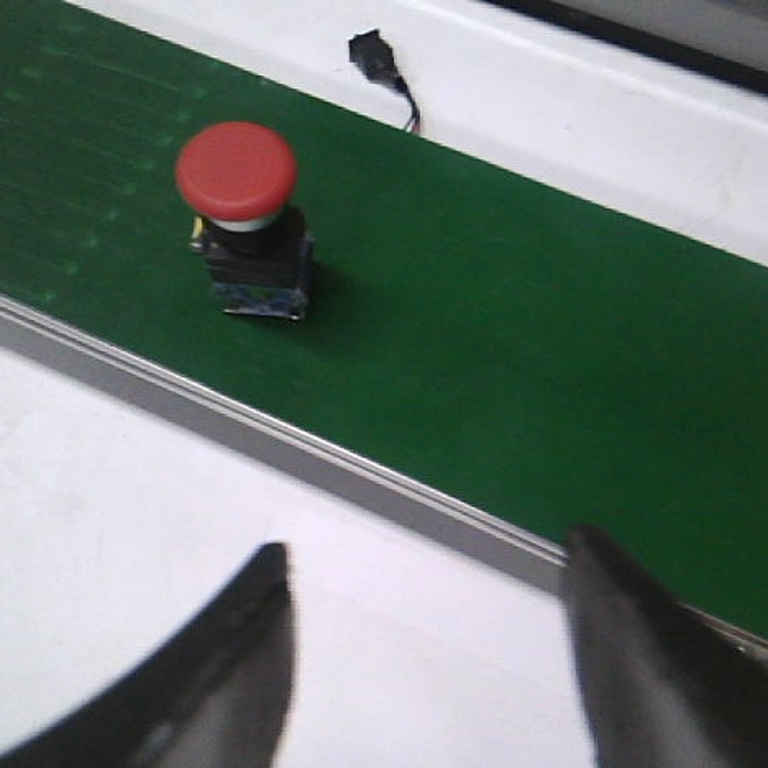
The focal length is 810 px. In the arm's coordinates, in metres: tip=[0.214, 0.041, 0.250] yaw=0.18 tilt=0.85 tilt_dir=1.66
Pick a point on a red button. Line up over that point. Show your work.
Red button: at (243, 210)
Where the gripper would land: (383, 734)
Gap right in the image ≈ -0.049 m
Gap up in the image ≈ 0.132 m
Image right, in the arm's axes = (cos(yaw), sin(yaw)) = (cos(0.18), sin(0.18)) = (0.984, 0.179)
Image up, in the arm's axes = (-sin(yaw), cos(yaw)) = (-0.179, 0.984)
Move = gap right * image right + gap up * image up = -0.049 * (0.984, 0.179) + 0.132 * (-0.179, 0.984) = (-0.072, 0.121) m
New position = tip + move = (0.214, 0.041) + (-0.072, 0.121) = (0.142, 0.162) m
Length of the move = sqrt((-0.072)^2 + 0.121^2) = 0.141 m
Lined up to begin with (within 0.02 m)? 0.141 >= 0.02, so no
